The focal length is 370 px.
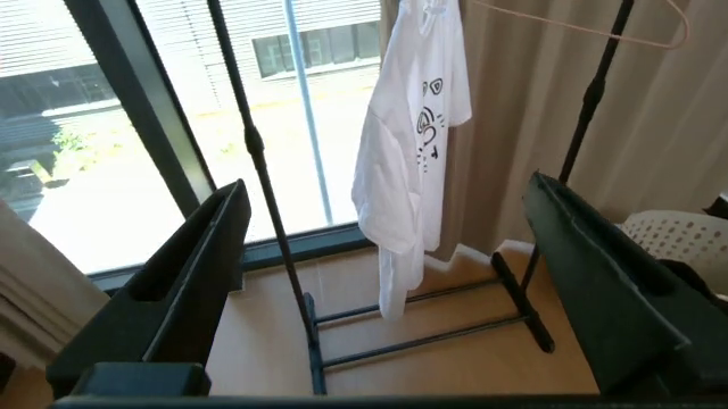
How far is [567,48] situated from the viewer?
910 millimetres

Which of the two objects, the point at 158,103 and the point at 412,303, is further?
the point at 412,303

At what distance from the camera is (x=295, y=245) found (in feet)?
5.015

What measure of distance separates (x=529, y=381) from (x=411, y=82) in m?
1.010

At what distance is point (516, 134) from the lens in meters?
1.058

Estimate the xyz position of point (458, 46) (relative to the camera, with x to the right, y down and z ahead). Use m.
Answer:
(0.192, -0.307, 0.709)

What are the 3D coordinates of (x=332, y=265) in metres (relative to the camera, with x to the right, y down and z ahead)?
(-0.107, 0.243, 1.472)

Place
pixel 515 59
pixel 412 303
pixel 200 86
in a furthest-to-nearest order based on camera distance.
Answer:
1. pixel 412 303
2. pixel 200 86
3. pixel 515 59

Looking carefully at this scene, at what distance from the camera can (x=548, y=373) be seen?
3.675 ft

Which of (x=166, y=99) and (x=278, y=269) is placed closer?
(x=166, y=99)

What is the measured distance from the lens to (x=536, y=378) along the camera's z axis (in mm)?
1109

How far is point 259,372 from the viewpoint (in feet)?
3.825

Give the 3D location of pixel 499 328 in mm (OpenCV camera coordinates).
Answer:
(472, 420, 1231)

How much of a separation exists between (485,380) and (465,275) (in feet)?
1.254

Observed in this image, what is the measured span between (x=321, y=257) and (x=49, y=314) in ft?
2.979

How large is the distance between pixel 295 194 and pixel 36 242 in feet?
2.679

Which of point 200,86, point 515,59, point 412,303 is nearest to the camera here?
point 515,59

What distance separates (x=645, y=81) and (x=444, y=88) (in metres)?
0.702

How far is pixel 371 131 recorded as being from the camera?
0.524m

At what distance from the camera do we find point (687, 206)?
4.894 feet

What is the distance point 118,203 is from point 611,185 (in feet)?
5.616

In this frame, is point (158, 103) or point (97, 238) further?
point (97, 238)

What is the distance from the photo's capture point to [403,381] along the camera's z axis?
3.703ft
